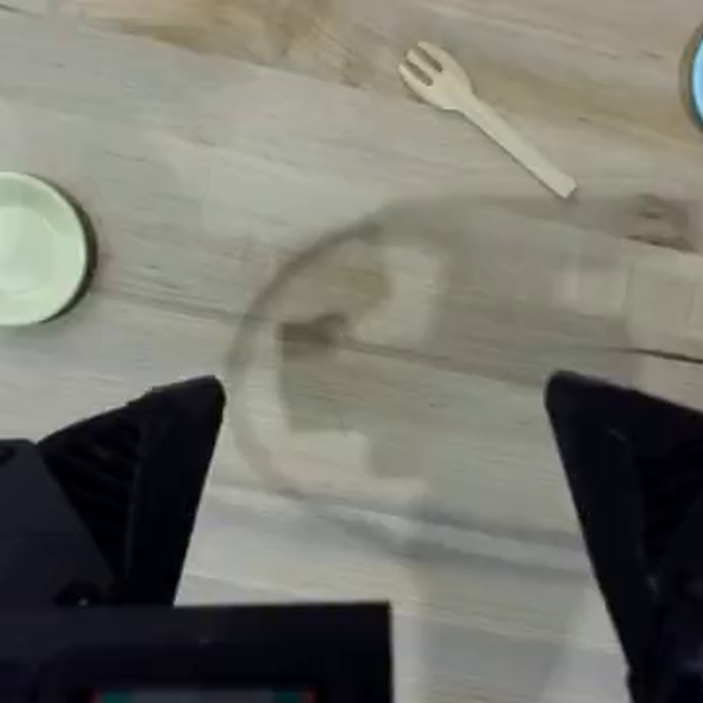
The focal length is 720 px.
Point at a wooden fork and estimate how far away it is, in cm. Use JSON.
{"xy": [485, 120], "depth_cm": 37.8}
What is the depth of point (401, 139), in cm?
38.3
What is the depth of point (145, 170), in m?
0.379
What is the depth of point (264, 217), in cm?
38.4
